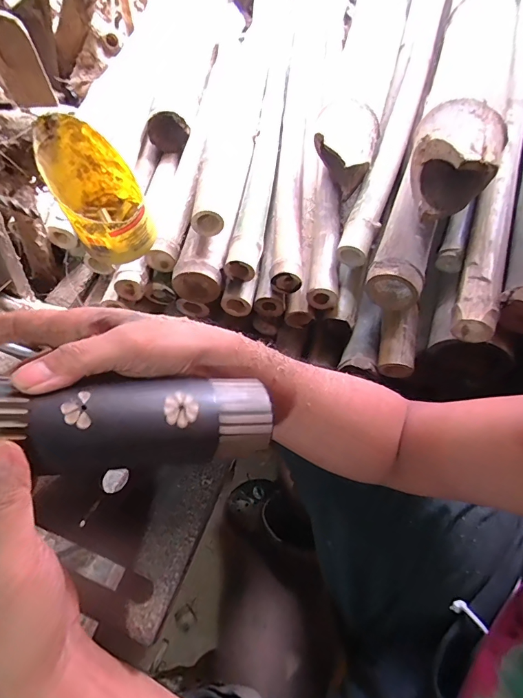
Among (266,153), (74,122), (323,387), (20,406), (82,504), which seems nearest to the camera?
(20,406)

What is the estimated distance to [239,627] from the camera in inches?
34.34

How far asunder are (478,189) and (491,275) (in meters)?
0.118

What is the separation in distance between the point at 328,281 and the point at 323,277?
0.040 feet

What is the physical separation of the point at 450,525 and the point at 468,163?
399mm

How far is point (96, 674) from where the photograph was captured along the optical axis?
22.1 centimetres

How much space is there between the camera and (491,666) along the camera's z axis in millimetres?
301

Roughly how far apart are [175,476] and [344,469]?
16.5 cm

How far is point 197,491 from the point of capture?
0.950ft

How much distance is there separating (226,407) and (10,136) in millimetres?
386

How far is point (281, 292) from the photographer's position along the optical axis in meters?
0.614

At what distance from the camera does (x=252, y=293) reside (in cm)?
61.4

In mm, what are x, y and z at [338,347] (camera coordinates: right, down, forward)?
(122, -3, 636)

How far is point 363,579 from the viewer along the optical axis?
0.444 meters

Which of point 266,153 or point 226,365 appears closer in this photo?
point 226,365

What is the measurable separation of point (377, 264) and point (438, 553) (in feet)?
1.144

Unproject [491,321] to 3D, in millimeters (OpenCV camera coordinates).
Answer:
(265, -32, 462)

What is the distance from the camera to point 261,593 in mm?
881

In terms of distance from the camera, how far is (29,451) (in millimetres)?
204

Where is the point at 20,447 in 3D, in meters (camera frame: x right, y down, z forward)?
(-0.120, 0.049, 0.199)

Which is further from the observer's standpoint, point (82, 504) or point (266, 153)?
point (266, 153)

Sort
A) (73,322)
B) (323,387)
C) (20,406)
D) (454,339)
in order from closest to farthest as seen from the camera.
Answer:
(20,406) → (73,322) → (323,387) → (454,339)

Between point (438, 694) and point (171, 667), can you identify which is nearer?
point (438, 694)
